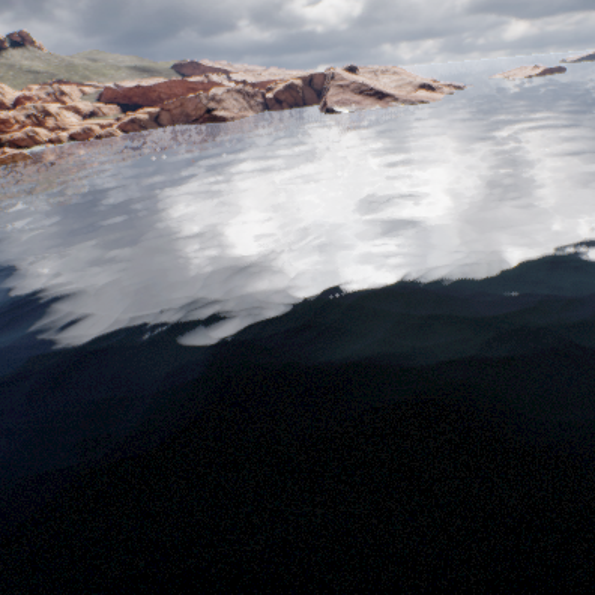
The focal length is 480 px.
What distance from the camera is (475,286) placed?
26.7 meters

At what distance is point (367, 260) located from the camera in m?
31.9

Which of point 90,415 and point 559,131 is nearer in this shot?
point 90,415

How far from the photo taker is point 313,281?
98.7 feet

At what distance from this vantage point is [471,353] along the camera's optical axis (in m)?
21.2

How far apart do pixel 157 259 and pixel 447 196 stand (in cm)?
2574

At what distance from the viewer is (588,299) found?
77.8 ft

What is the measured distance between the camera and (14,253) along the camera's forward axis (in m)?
43.2

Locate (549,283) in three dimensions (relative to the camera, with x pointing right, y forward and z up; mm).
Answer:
(14084, 25785, 781)

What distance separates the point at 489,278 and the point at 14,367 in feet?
83.8

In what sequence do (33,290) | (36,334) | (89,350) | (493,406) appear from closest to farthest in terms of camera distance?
(493,406) < (89,350) < (36,334) < (33,290)

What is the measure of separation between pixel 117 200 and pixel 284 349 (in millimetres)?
40727

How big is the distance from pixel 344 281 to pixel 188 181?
128ft

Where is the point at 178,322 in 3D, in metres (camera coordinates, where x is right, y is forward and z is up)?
(-6.54, 27.86, -1.25)

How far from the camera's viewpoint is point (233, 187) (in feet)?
184

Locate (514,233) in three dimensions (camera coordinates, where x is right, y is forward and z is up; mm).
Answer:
(15492, 32709, 4530)

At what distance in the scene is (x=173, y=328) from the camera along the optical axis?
89.6 ft

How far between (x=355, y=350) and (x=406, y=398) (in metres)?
4.12

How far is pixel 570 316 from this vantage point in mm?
22653

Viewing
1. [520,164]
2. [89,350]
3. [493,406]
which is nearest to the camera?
[493,406]

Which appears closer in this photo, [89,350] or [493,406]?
[493,406]

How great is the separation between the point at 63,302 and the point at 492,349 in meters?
26.1

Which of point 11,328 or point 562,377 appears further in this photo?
point 11,328
